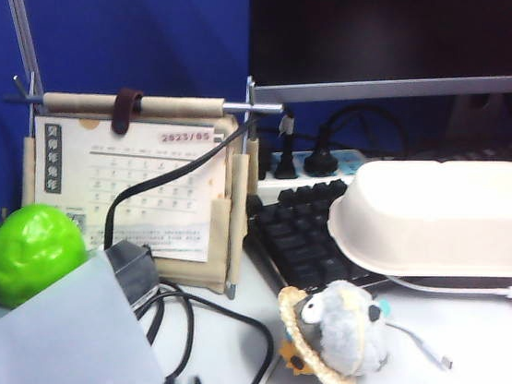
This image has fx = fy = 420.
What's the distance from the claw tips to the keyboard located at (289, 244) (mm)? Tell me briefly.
The keyboard located at (289, 244) is 274 mm away.
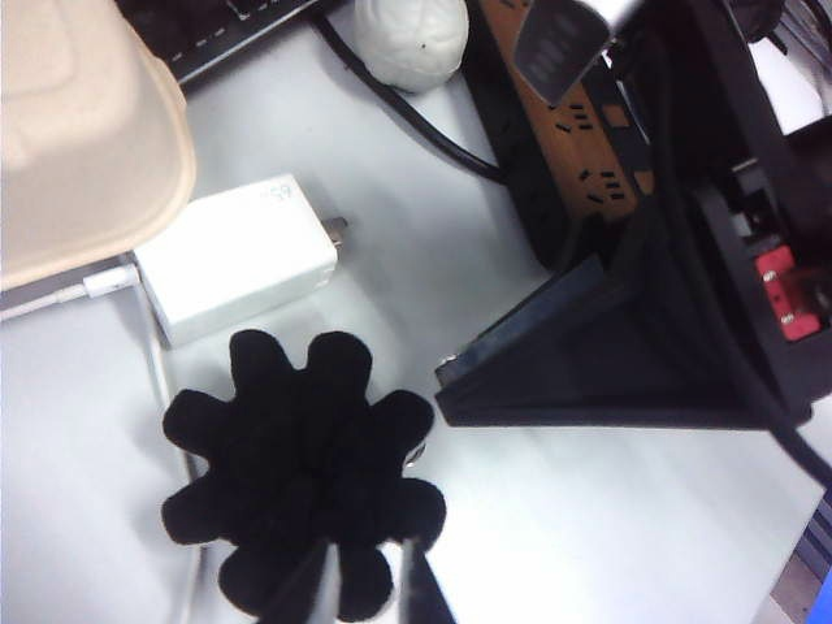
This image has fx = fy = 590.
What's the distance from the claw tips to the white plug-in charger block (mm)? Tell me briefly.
The white plug-in charger block is 150 mm away.
